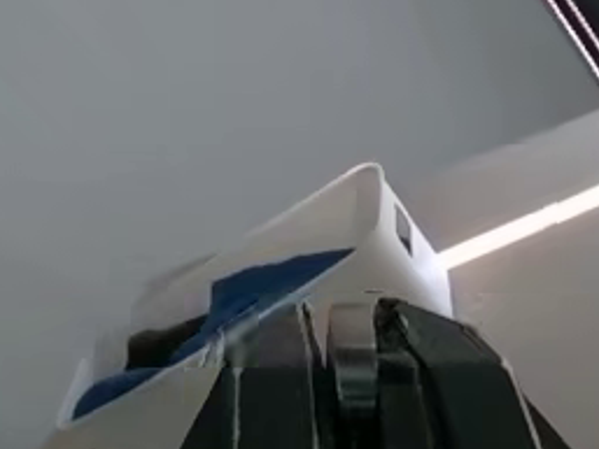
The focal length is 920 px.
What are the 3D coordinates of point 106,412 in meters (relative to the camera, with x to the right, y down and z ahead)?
(-0.119, 0.117, 0.556)

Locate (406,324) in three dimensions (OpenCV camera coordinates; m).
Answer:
(0.010, 0.009, 0.086)

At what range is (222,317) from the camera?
0.534 meters

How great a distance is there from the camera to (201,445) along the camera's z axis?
7.2 cm

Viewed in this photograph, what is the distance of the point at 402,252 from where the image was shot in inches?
19.20

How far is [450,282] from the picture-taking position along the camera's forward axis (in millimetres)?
564

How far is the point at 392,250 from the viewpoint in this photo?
48.0 centimetres

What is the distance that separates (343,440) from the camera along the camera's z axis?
0.256 feet

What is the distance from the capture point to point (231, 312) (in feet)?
1.746

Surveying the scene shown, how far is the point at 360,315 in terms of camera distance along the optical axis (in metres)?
0.091

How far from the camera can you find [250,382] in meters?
0.077
